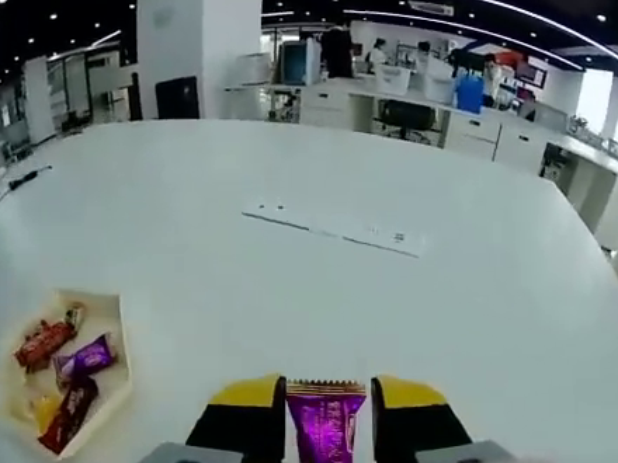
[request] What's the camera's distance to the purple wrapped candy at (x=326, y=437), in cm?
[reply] approx. 8.6 centimeters
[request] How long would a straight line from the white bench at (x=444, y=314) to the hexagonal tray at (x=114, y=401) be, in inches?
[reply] approx. 13.7 inches
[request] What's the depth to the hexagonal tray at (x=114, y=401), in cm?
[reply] approx. 18.0 centimeters
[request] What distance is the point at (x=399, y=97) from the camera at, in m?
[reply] approx. 1.978 meters
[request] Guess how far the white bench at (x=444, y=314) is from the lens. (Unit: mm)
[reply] approx. 303 millimeters
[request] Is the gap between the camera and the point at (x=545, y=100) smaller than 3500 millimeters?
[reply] no
